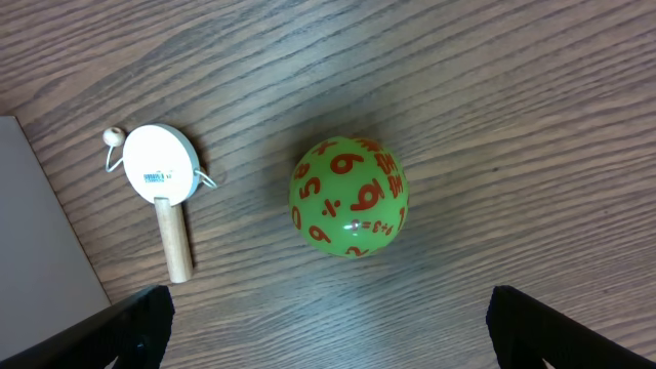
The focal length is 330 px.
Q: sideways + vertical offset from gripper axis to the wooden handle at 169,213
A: 9.7 cm left, then 3.2 cm down.
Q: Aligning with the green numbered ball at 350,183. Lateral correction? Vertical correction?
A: 1.1 cm right, then 0.7 cm up.
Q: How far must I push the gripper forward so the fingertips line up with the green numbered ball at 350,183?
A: 6.7 cm.
